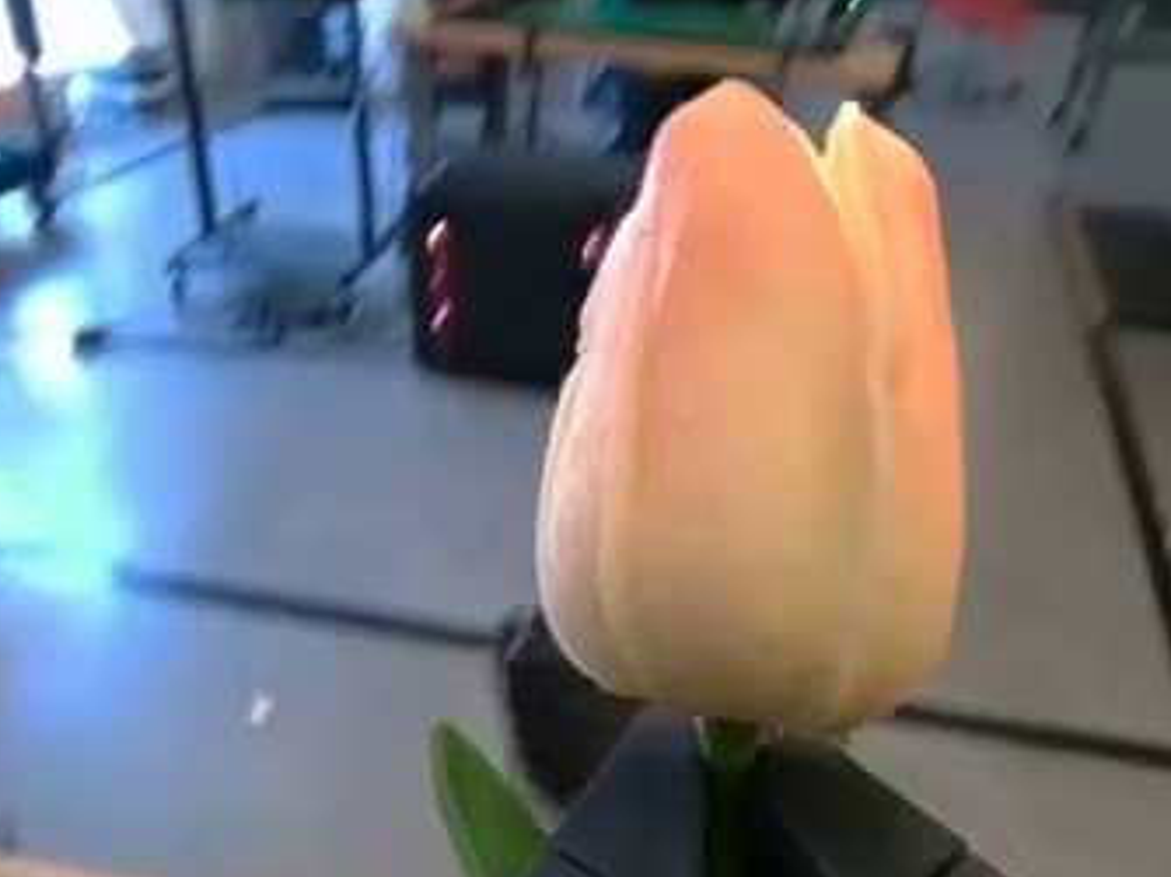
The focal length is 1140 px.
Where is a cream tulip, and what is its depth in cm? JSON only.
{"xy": [749, 497], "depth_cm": 8.5}
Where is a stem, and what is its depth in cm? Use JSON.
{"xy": [728, 738], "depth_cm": 9.4}
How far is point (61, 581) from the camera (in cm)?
222.1
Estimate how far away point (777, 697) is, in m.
0.089
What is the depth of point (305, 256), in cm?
347.5
